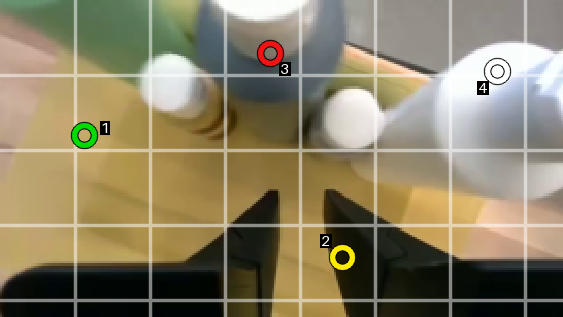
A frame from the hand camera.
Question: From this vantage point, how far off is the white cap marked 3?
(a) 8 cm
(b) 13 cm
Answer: a

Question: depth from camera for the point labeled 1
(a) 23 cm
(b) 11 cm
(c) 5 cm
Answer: a

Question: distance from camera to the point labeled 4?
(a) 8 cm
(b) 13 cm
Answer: a

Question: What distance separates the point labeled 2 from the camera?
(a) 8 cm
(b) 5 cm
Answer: a

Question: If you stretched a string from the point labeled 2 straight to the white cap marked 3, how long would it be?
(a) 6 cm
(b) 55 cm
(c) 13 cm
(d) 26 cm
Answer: a

